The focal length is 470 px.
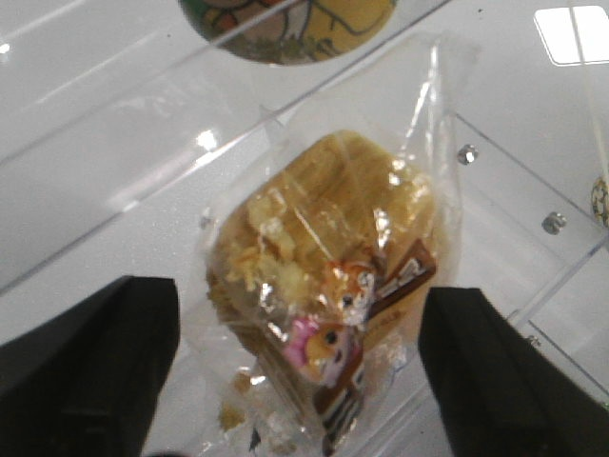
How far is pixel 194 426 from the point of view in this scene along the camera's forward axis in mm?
254

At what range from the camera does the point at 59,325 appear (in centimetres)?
8.4

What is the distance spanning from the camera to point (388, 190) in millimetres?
120

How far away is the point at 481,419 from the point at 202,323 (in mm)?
135

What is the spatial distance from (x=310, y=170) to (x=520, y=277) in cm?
22.6

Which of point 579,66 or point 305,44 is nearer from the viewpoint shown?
point 305,44

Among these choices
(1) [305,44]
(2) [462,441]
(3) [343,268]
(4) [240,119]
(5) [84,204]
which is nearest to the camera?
(2) [462,441]

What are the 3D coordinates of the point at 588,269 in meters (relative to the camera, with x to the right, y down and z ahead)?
(0.180, 0.040, 0.299)

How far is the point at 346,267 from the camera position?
0.360 ft

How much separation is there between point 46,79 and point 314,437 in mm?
376

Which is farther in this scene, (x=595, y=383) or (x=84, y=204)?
(x=84, y=204)

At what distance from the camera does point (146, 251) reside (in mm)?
307

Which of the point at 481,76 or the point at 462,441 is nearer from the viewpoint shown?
the point at 462,441

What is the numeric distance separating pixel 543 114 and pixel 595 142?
4.1cm

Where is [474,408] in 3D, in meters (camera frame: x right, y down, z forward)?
(0.028, 0.034, 0.079)

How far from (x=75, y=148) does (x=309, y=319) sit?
30.9 centimetres

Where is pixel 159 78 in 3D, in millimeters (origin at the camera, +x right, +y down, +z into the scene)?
(-119, -105, 384)

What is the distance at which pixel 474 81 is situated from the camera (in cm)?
37.8

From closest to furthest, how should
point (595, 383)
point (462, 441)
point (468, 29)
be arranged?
point (462, 441), point (595, 383), point (468, 29)

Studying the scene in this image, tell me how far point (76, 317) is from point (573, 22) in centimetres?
45.8

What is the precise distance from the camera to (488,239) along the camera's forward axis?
0.311 metres

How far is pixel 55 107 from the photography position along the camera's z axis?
0.372 metres

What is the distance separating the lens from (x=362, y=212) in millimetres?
116
